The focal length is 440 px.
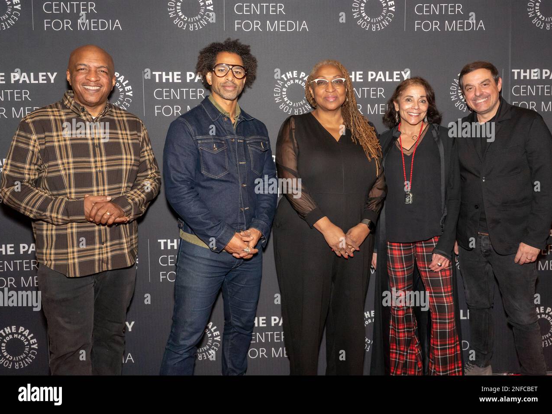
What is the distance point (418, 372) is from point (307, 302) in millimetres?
975

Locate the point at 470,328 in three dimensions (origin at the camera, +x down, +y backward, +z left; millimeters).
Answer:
(846, -3088, -1357)

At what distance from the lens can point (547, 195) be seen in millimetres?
2709

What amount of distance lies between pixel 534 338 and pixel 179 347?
2.19m

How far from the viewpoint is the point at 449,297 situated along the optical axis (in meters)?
2.79

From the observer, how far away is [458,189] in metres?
2.82

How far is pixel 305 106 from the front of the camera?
331 cm

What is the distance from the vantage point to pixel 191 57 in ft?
10.5

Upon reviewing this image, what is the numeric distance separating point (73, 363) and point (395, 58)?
2.93 meters

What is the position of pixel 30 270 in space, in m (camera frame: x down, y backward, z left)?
(0.46, -3.25, 1.79)

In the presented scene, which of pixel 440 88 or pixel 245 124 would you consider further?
pixel 440 88

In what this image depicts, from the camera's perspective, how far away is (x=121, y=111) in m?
2.67

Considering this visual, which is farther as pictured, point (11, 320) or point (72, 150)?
point (11, 320)

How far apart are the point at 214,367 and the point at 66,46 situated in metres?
2.58

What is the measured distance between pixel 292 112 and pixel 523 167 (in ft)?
5.23

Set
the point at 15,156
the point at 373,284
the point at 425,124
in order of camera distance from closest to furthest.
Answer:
the point at 15,156 → the point at 425,124 → the point at 373,284

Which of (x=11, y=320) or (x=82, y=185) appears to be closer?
(x=82, y=185)

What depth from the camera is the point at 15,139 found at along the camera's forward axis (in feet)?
7.82

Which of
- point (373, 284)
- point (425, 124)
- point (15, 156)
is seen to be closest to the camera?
point (15, 156)

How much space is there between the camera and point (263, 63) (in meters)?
3.25

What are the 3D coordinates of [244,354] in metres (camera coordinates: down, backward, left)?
(0.93, -2.81, 0.20)

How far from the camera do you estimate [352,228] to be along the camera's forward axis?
2.63m

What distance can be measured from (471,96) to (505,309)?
1.39 metres
